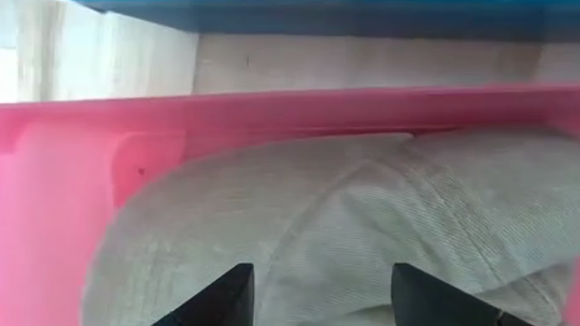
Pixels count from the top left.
the pink bin at 25,210 less than 16 centimeters from the end effector fingertips
Write 1 for yes and 0 for no. 1
